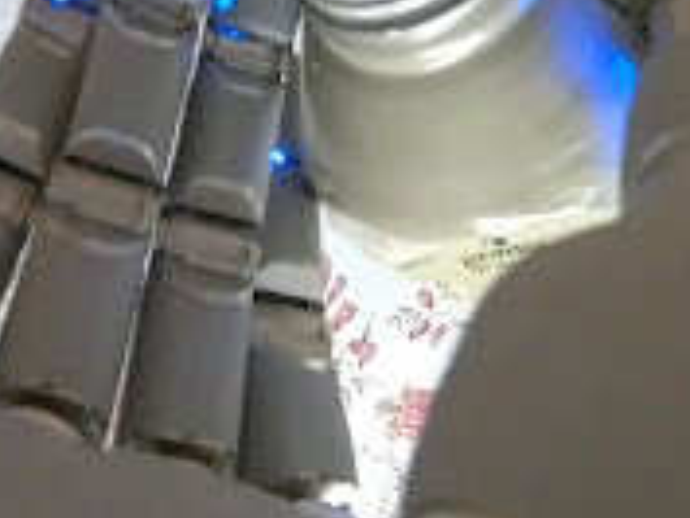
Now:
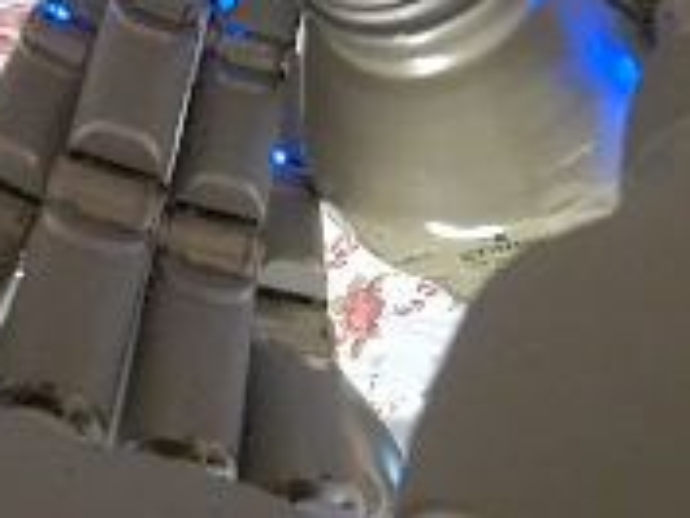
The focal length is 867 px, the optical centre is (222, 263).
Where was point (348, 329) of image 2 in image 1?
out of view
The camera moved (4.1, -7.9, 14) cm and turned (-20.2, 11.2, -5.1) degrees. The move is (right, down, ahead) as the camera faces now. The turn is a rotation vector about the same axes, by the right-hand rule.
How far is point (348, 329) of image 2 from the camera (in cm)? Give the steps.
Match in image 1: out of view, so can't triangulate
Depth by eye: about 88.7 cm
